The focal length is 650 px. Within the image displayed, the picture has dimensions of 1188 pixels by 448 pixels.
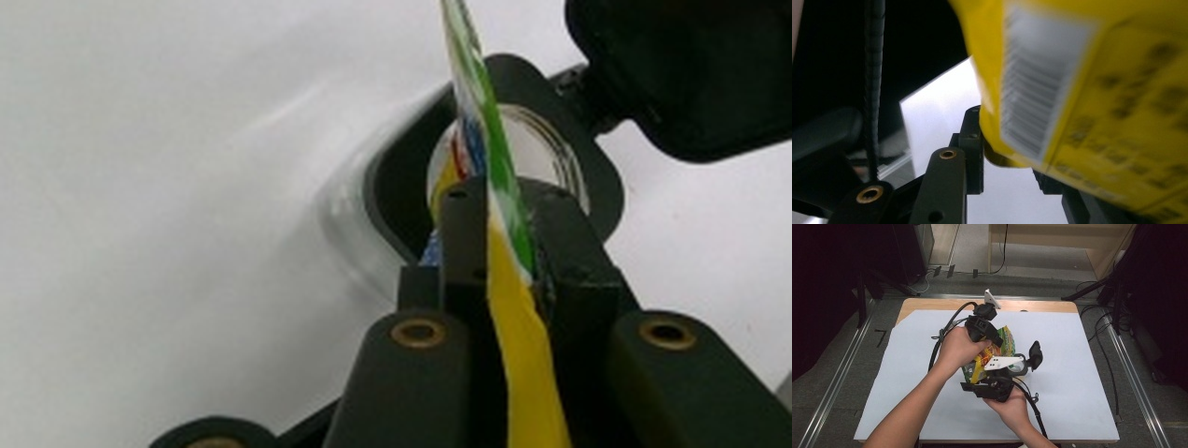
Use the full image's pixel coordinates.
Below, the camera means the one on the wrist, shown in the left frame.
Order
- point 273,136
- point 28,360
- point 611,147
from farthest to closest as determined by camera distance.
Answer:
point 611,147
point 273,136
point 28,360

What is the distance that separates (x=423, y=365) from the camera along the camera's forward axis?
70 mm

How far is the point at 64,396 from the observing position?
0.769 feet

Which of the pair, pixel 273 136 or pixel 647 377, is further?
pixel 273 136

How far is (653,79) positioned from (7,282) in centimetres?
22.5

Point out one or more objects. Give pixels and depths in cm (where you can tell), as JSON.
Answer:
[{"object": "small clear jar", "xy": [542, 159]}, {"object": "black hinged lid", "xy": [721, 25], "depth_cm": 16.9}]

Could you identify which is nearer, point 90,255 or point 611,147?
point 90,255

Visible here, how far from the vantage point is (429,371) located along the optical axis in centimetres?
7.0

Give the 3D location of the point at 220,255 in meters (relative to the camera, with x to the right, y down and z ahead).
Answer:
(-0.067, 0.012, 0.253)

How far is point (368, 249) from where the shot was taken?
0.271 m

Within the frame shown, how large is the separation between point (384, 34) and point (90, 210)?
135 millimetres

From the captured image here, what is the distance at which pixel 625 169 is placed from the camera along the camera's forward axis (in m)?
0.316

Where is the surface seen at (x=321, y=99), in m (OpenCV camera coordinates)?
(-0.030, -0.051, 0.269)

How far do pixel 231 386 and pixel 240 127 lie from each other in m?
0.101

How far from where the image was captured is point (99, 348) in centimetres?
23.9

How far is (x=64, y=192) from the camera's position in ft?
0.779

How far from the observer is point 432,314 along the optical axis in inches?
3.14

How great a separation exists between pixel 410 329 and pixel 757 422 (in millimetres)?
38
